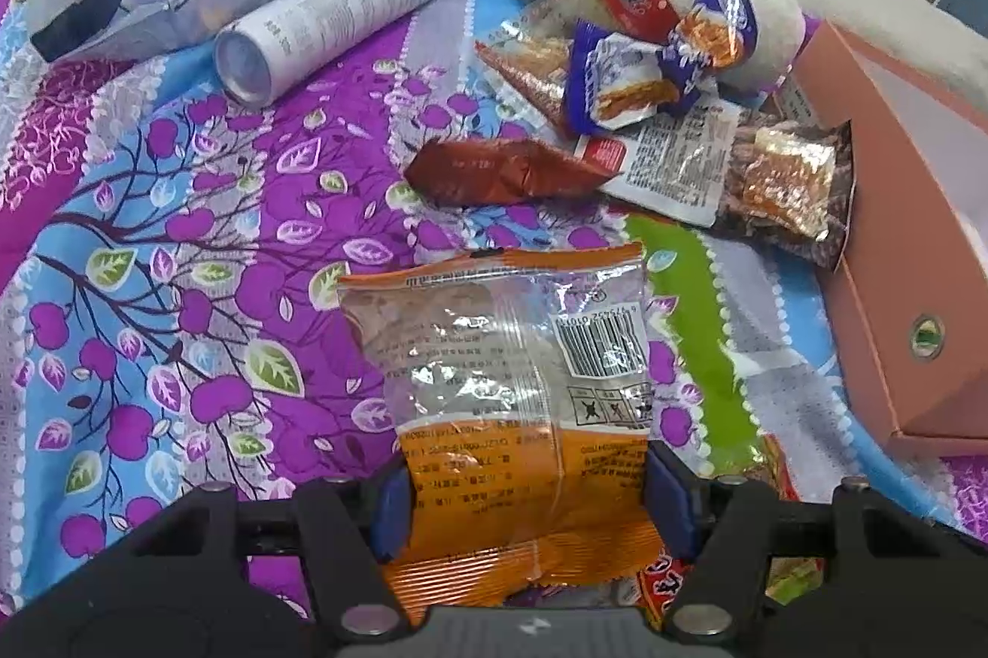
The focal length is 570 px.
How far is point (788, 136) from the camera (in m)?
0.353
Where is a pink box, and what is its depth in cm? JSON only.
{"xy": [980, 329], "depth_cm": 21.8}
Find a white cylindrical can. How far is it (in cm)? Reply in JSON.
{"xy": [281, 43], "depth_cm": 27.7}
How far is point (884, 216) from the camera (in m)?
0.297
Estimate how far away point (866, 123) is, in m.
0.315
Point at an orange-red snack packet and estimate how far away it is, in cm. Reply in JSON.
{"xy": [511, 359], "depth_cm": 14.6}
